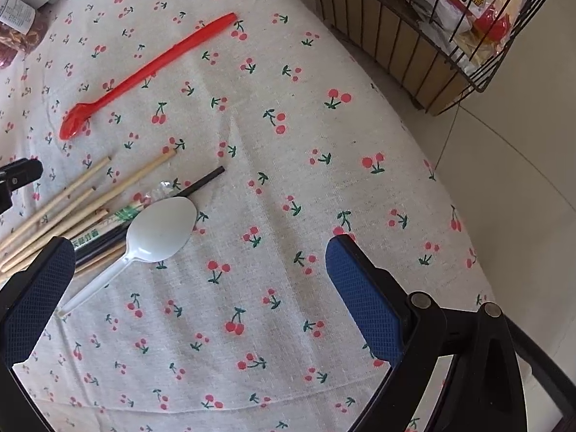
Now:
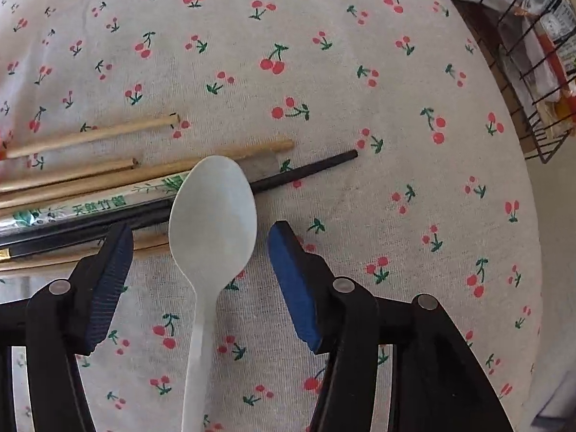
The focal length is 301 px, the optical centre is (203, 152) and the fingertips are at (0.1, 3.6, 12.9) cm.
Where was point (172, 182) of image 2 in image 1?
[121, 214]
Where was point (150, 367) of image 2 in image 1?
[132, 334]
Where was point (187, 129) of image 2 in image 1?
[119, 176]
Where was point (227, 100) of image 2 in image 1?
[137, 151]
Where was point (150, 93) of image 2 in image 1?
[96, 158]
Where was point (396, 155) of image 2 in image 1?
[248, 154]
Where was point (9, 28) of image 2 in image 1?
[2, 131]
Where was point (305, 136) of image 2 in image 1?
[184, 160]
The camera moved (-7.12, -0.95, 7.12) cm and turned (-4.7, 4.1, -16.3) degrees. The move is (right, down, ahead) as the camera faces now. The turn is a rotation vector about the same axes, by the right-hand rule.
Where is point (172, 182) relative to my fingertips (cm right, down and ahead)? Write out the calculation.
Same point in image 1: (121, 214)
Lens distortion: too large to triangulate
Estimated depth ≈ 13.1 cm
Right of the camera = (x - centre x) × depth / focal length = (172 - 203) × 13.1 / 301 = -1.3 cm
Down from the camera = (y - centre y) × depth / focal length = (182 - 152) × 13.1 / 301 = 1.3 cm
From the fingertips = (right, down, depth) - fingertips = (-1.3, 1.3, 13.1) - (0.1, 3.6, 12.9) = (-1.4, -2.3, 0.2) cm
Between the fingers? no
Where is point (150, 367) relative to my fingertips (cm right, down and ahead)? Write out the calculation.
Same point in image 1: (132, 334)
Lens distortion: too large to triangulate
Estimated depth ≈ 11.8 cm
Right of the camera ≈ -2.6 cm
Down from the camera ≈ 10.5 cm
From the fingertips = (right, down, depth) - fingertips = (-2.6, 10.5, 11.8) - (0.1, 3.6, 12.9) = (-2.7, 6.9, -1.1) cm
Between the fingers? no
